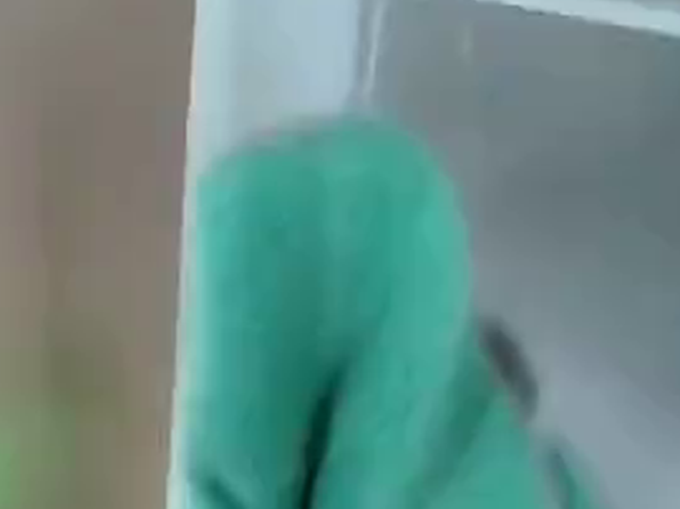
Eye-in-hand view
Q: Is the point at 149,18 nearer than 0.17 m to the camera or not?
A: No
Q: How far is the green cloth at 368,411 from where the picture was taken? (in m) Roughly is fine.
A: 0.15 m
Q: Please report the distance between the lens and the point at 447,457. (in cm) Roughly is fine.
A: 16 cm
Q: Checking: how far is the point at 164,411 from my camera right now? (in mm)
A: 407 mm
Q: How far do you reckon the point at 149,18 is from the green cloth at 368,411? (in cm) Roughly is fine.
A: 22 cm
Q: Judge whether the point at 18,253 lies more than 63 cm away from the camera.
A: No
